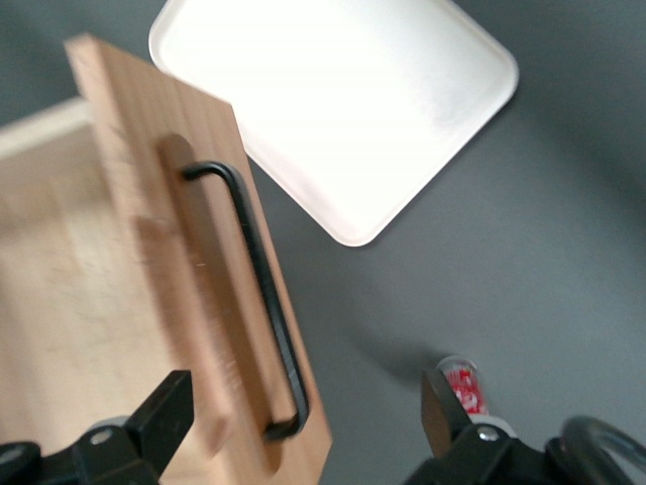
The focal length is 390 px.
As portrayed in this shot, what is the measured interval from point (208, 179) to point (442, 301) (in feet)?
1.075

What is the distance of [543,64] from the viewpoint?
1.323 ft

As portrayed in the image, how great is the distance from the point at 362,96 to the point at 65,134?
12.24 inches

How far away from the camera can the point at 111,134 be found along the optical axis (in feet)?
0.596

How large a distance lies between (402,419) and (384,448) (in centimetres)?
4.9

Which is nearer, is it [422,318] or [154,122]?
[154,122]

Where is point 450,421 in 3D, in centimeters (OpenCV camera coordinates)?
(3.3, 4.9, 10.5)

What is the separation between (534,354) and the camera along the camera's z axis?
44.7 centimetres

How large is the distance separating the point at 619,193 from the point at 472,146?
6.20 inches

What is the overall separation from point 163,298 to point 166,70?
0.428 meters

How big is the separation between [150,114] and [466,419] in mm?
204

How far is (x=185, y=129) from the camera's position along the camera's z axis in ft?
0.765

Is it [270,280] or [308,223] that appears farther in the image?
[308,223]

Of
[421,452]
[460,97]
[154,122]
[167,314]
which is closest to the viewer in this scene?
[167,314]

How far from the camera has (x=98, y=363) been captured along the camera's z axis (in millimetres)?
308

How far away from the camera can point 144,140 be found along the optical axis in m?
0.196

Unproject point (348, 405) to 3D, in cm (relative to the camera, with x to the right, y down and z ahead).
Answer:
(2.8, 21.5, 51.3)

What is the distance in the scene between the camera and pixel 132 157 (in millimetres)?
183

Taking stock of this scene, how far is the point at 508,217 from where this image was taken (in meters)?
0.433

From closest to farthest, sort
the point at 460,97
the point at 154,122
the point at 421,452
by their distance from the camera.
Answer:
the point at 154,122 < the point at 460,97 < the point at 421,452

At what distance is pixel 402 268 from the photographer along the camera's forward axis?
46.9cm

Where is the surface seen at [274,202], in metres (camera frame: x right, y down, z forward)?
(-0.068, -0.051, 0.496)

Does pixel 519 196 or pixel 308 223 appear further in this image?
pixel 308 223
